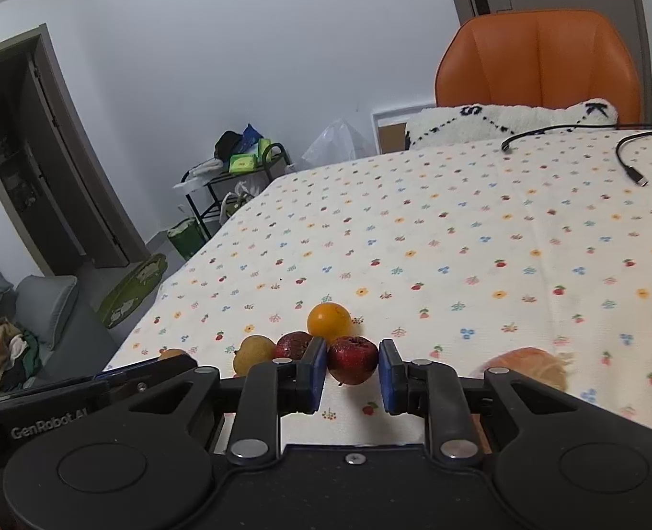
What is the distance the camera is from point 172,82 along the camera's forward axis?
1.786 metres

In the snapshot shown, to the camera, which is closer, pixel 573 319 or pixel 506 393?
pixel 506 393

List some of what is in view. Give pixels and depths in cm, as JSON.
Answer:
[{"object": "dark red fruit", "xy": [292, 345], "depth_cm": 18.5}, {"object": "red apple", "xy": [353, 358], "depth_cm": 13.4}]

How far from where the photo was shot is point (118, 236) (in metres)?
2.469

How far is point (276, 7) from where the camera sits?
4.511ft

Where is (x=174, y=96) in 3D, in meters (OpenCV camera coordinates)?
(-0.930, -1.001, 1.842)

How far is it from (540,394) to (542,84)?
82.6cm

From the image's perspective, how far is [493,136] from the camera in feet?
2.074

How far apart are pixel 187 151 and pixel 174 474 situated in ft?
7.615

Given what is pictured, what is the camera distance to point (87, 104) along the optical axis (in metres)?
1.997

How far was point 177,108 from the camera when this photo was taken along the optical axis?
6.204ft

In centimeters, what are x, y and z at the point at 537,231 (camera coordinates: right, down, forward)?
(14.9, -2.4, 22.1)

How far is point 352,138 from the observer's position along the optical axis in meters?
1.480

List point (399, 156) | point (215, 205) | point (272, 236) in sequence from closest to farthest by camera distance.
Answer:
point (272, 236)
point (399, 156)
point (215, 205)

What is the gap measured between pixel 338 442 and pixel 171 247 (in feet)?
8.618

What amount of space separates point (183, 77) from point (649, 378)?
2222mm

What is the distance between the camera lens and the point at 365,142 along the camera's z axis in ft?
5.172

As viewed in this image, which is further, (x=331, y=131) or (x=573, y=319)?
(x=331, y=131)
